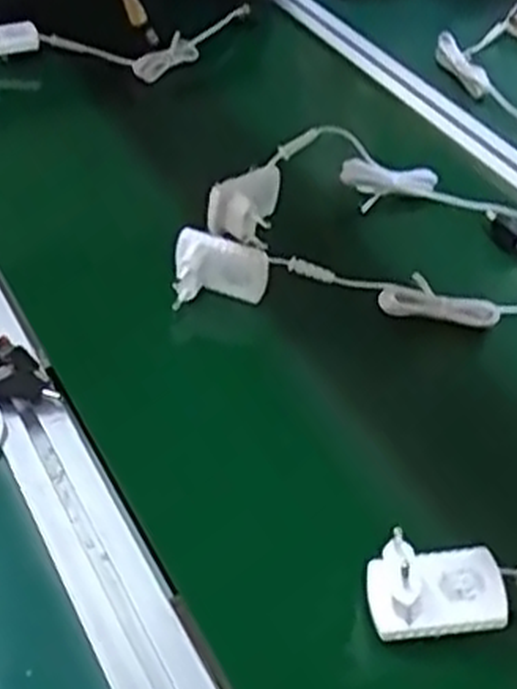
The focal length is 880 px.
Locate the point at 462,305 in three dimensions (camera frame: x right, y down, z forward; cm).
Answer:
(13.1, -2.5, 57.3)

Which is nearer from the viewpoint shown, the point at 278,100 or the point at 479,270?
the point at 479,270

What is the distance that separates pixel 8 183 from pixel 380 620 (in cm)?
74.7

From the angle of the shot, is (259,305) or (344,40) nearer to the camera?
(259,305)

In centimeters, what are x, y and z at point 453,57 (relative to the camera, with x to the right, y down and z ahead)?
(18.6, -27.4, 86.2)

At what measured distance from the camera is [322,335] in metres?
0.594

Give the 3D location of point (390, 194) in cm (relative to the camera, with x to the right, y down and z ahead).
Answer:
(10.2, -11.6, 69.1)

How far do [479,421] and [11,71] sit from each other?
523mm

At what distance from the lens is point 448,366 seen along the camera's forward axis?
1.963 feet

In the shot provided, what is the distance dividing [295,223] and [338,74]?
0.561m

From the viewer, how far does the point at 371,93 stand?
120.8 cm

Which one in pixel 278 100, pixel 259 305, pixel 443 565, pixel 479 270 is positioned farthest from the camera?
pixel 278 100

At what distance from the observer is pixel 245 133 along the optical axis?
113.4cm

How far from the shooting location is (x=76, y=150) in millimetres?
984

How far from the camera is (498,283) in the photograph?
0.638 metres

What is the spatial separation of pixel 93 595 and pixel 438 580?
0.526ft

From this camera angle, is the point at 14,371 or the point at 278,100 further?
the point at 278,100

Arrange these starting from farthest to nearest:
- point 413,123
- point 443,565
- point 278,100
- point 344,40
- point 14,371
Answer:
point 413,123 → point 278,100 → point 344,40 → point 14,371 → point 443,565

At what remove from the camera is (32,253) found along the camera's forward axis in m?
1.135

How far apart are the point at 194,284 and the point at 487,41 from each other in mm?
526

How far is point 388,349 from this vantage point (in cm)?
59.6

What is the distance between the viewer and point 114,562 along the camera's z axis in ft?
1.376

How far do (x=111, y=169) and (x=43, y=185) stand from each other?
82 mm
